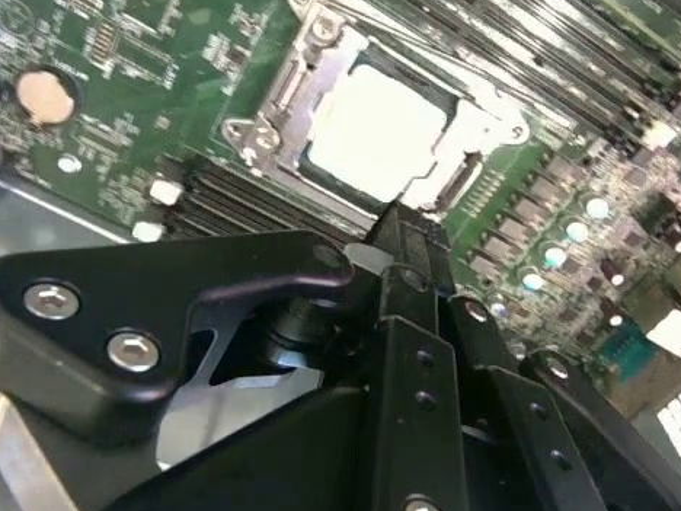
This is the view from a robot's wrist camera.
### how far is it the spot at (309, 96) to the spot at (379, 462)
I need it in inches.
A straight line from the spot at (309, 96) to the spot at (379, 462) would be 6.6 in long.

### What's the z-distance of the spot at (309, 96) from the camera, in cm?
From the lens, the spot at (309, 96) is about 21.5 cm away.

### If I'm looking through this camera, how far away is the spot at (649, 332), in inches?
Seen from the camera, the spot at (649, 332) lies at a depth of 9.2 in.

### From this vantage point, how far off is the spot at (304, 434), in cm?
The distance from the camera to the spot at (304, 434) is 7.8 cm.

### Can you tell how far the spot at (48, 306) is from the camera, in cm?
The camera is separated from the spot at (48, 306) by 7.3 cm.

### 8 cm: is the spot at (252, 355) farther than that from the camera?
yes

